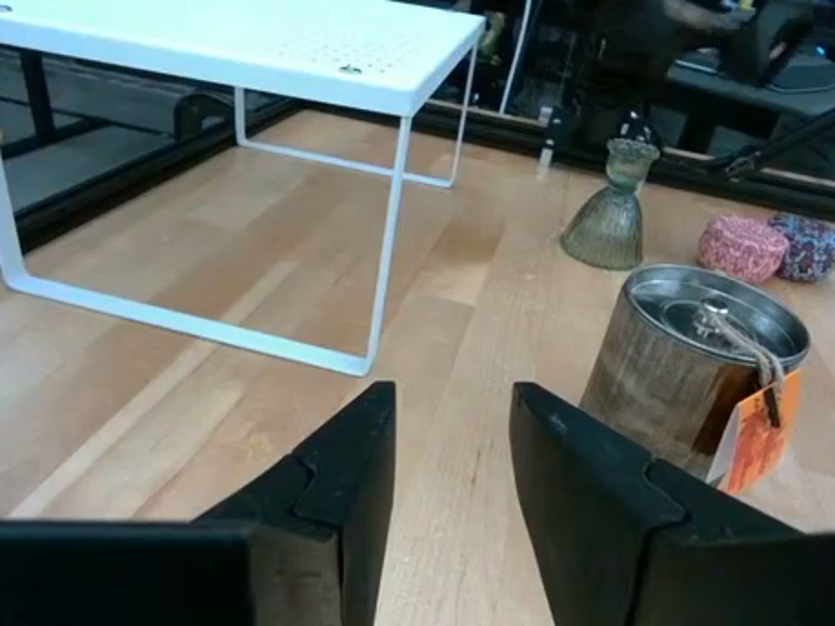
**Question:** Left or right: which way must the jaws travel to line up with the tin can?
**Answer:** Right

**Question:** Report the distance the tin can lies ahead of the fingertips along the gripper's heading.
**Answer:** 93 mm

